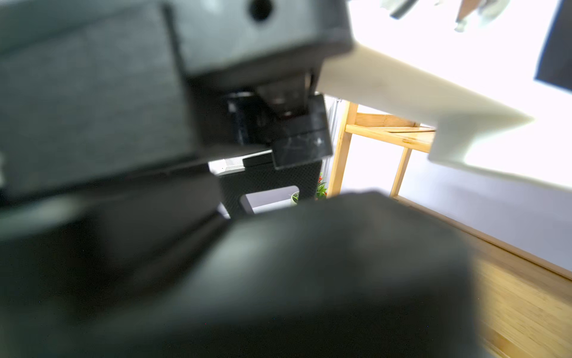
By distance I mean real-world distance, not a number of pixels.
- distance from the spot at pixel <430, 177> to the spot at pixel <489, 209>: 13.7 cm.
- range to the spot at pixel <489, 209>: 46.6 cm.
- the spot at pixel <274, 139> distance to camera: 6.4 cm.
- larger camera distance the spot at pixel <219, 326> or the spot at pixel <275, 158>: The spot at pixel <275, 158>.
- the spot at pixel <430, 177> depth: 56.1 cm.
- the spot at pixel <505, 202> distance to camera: 44.4 cm.
